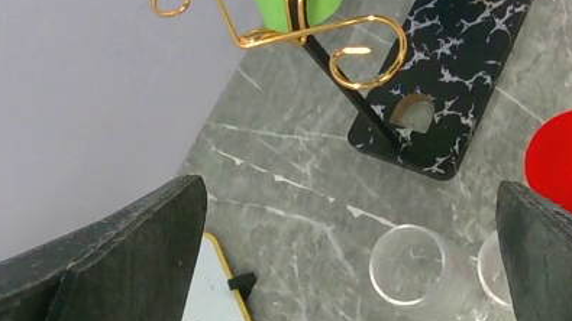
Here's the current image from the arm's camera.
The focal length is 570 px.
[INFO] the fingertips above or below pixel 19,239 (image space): Above
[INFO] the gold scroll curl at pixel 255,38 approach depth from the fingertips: 239 mm
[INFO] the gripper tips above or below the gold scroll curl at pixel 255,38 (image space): Below
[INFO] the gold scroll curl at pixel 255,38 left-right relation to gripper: Left
